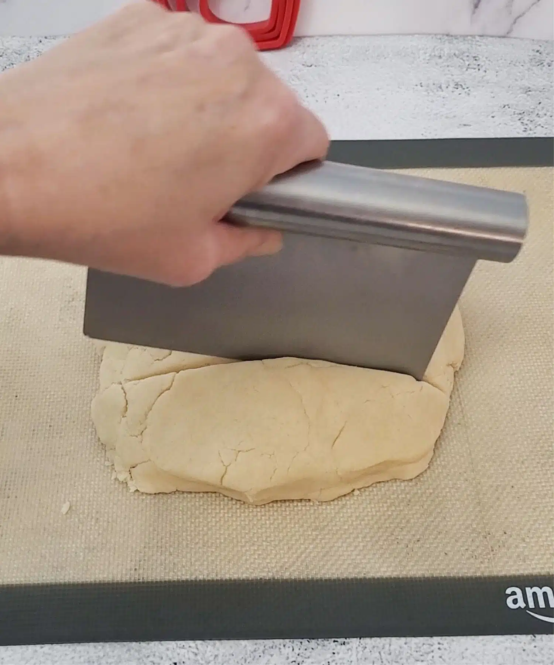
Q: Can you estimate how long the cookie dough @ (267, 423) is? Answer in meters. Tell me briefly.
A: I'd say 0.161 meters.
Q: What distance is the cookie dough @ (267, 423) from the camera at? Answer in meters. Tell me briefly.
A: It's about 0.437 meters away.
